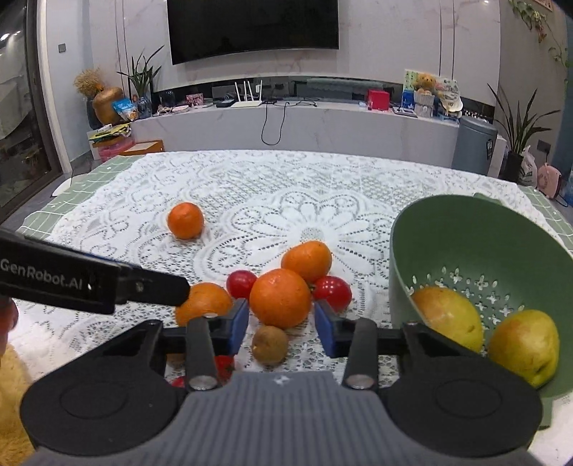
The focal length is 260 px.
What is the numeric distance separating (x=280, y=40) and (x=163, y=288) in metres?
1.82

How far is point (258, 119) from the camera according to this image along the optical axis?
1600mm

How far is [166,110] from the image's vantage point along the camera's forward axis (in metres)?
1.79

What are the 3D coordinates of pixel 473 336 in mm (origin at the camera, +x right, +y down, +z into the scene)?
(117, 58, 126)

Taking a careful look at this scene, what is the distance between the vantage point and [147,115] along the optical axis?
5.976 ft

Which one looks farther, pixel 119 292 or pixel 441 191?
pixel 441 191

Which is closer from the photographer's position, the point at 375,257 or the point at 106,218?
the point at 375,257

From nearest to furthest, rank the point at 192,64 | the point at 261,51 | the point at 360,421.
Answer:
the point at 360,421, the point at 261,51, the point at 192,64

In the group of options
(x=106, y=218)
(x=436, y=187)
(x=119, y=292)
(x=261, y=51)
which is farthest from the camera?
(x=261, y=51)

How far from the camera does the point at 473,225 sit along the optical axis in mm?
211

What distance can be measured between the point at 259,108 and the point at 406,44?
1.09m

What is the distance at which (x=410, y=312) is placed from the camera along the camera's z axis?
4.84 inches

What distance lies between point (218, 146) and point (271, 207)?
1601 millimetres

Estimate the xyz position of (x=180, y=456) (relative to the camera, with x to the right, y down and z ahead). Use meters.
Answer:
(-0.017, 0.035, 0.031)

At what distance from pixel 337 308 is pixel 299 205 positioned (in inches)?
7.11

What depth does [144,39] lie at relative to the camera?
1.51 meters

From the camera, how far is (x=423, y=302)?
15.6 centimetres

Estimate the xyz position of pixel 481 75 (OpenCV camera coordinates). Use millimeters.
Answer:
(1391, -1153, 1201)

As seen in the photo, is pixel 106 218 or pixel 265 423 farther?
pixel 106 218

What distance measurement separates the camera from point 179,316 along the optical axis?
18.4 centimetres

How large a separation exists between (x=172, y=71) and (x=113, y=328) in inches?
86.38

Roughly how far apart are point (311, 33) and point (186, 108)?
3.341ft

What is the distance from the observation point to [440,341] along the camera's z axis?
0.233 ft
